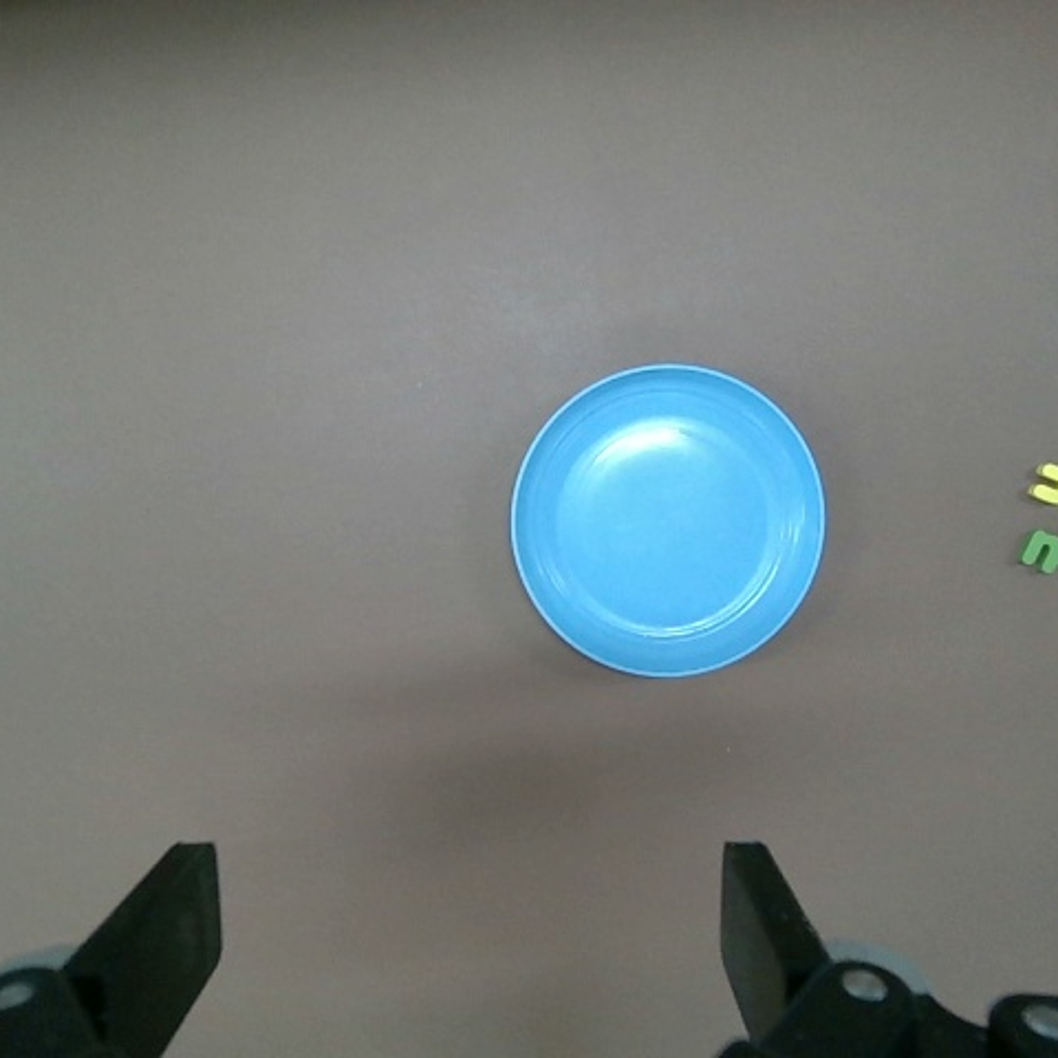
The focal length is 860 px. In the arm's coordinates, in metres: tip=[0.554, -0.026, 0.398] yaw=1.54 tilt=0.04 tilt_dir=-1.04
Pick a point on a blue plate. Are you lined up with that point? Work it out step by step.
Blue plate: pixel (668, 521)
Going straight down, the gripper lands at: (533, 570)
Gap right in the image ~ 0.088 m
Gap up in the image ~ 0.028 m
Image right, in the arm's axes = (cos(yaw), sin(yaw)) = (cos(1.54), sin(1.54)) = (0.031, 1.000)
Image up, in the arm's axes = (-sin(yaw), cos(yaw)) = (-1.000, 0.031)
Move = gap right * image right + gap up * image up = 0.088 * (0.031, 1.000) + 0.028 * (-1.000, 0.031) = (-0.025, 0.089) m
Target = tip + move = (0.554, -0.026) + (-0.025, 0.089) = (0.529, 0.063) m
Distance to move = sqrt((-0.025)**2 + 0.089**2) = 0.092 m
Lined up (within 0.02 m)? 0.092 >= 0.02, so no
